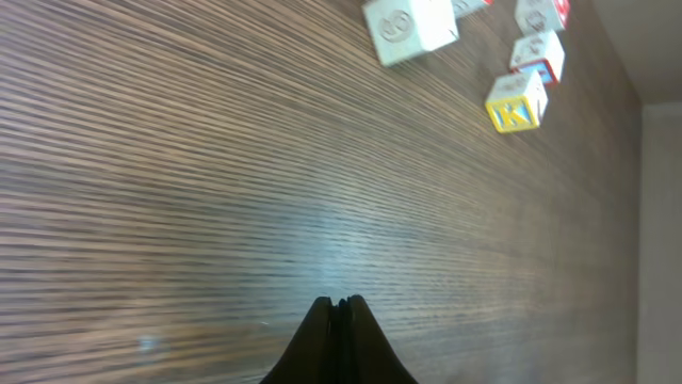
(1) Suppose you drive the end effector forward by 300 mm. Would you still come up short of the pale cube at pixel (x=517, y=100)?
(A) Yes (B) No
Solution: (B)
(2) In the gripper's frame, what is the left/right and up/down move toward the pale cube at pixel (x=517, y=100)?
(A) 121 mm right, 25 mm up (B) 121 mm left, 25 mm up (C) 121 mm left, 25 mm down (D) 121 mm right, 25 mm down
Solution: (A)
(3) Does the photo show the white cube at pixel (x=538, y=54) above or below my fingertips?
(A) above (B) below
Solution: (A)
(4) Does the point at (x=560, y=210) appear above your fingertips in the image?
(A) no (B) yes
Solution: (B)
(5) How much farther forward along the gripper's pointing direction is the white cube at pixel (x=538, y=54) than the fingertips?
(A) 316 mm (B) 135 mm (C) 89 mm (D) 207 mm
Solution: (D)
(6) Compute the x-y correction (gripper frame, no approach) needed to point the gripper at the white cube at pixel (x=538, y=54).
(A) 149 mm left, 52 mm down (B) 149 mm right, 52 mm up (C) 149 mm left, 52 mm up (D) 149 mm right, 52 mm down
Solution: (B)
